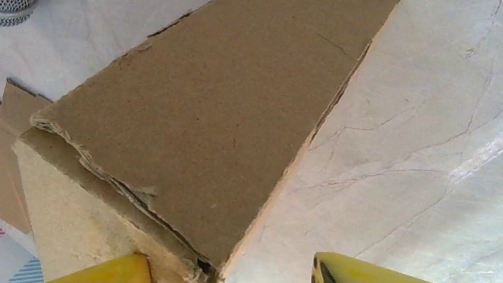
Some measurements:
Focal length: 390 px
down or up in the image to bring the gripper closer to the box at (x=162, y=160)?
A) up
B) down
A
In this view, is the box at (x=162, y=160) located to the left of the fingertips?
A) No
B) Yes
B
